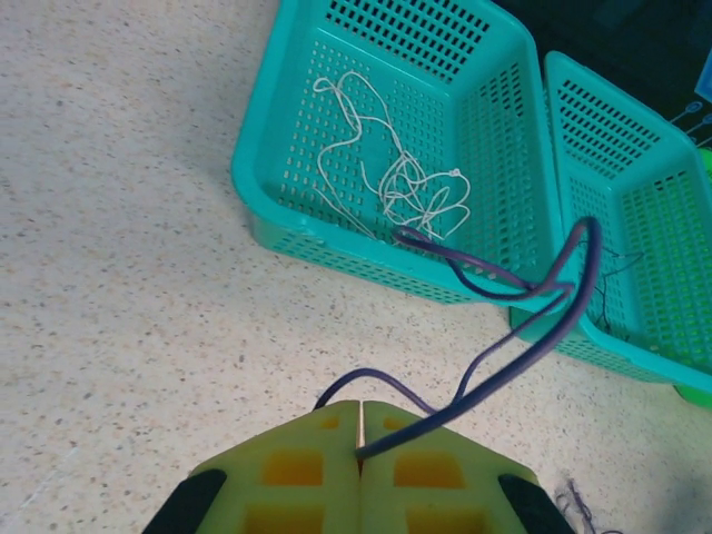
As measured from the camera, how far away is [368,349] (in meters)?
0.354

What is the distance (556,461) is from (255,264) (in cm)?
32.5

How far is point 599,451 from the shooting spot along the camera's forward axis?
424 mm

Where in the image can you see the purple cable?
(523, 345)

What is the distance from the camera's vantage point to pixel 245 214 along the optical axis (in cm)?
35.1

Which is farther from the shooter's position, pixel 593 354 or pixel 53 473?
pixel 593 354

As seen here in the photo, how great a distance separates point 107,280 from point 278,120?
0.613 ft

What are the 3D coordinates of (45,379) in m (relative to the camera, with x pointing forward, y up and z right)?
(0.252, -0.067, -0.183)

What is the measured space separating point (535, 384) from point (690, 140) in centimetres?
39.7

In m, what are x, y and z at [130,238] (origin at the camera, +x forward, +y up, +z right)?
(0.304, 0.020, -0.159)

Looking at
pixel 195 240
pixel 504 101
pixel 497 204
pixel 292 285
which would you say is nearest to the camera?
pixel 195 240

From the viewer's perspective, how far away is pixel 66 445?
245mm

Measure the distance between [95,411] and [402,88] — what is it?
432 mm

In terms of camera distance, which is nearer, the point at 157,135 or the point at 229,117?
the point at 157,135

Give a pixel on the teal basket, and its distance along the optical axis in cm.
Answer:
[334,239], 25.3 cm

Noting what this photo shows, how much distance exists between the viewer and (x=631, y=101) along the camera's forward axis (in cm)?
52.0

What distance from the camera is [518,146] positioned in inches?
16.31

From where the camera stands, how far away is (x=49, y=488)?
235 mm

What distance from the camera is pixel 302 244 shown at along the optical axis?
304 millimetres
